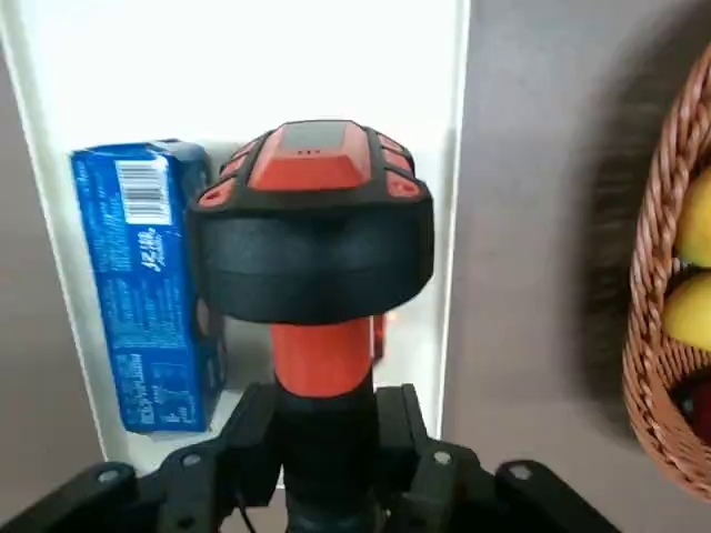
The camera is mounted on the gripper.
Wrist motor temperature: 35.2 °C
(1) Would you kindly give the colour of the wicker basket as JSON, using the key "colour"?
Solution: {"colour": "brown"}
(2) Which of these two is further from the camera: the blue packet at x=143, y=289, the point at x=317, y=222?
Solution: blue packet
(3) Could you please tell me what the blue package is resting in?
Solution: The blue package is in the white tray.
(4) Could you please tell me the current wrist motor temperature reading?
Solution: 35.2 °C
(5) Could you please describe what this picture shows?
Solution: A black and red device sits in front of a robot's gripper above a white tray holding a blue package, with part of a wicker basket containing yellow items on the right.
